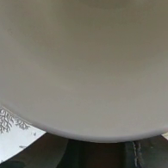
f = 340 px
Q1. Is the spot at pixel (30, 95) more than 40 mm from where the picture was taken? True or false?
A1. True

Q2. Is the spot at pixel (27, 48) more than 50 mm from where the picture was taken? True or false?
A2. True

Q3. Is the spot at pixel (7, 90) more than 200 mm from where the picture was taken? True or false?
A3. False

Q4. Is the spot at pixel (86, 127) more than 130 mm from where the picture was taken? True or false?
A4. False

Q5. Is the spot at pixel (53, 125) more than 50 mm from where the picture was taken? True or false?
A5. True

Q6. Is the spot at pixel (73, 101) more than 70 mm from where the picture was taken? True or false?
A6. True

